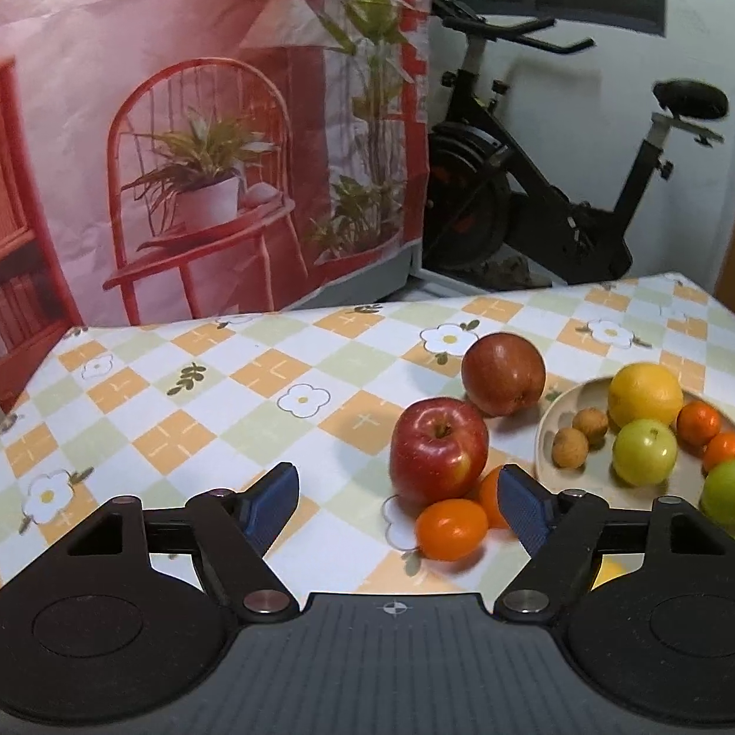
(1) Which way should the wrist shift in the image, left or right, to go from hovering above the red apple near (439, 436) to hovering above the yellow lemon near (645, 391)?
Solution: right
(2) Wedging a spacer between the yellow lemon and the red apple, should it be placed just left or right of the red apple in the image?
Solution: right
